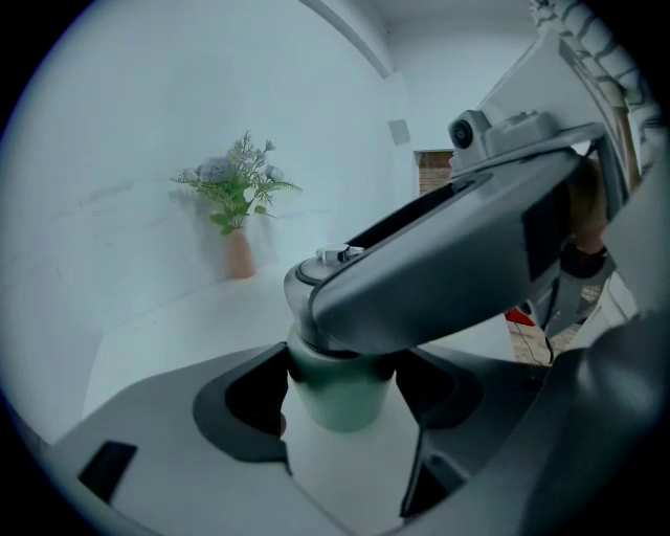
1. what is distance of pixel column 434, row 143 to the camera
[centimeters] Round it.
Close to 104cm.
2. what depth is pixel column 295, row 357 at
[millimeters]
The depth is 89mm.
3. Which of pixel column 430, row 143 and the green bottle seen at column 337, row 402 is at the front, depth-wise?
The green bottle seen at column 337, row 402.
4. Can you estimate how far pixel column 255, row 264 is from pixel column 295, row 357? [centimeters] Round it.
I'd say 44cm.
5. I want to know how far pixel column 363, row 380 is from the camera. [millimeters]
It's roughly 83mm from the lens.
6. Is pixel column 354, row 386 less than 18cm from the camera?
Yes
